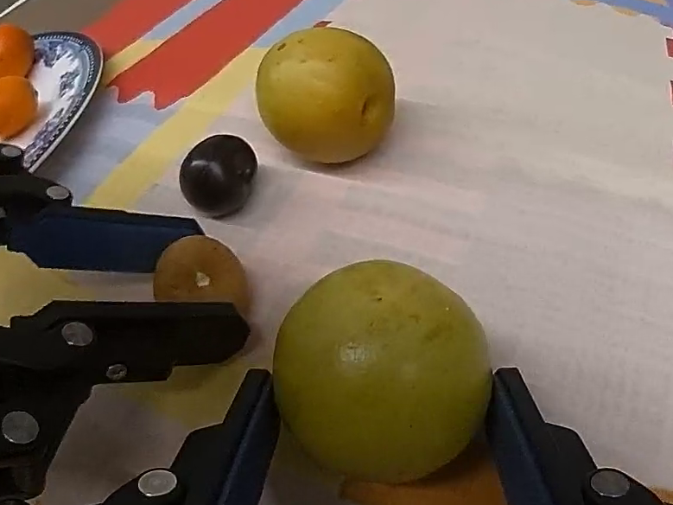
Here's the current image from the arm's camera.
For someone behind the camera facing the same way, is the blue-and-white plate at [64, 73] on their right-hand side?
no
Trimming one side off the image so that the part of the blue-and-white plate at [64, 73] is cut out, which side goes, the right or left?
left
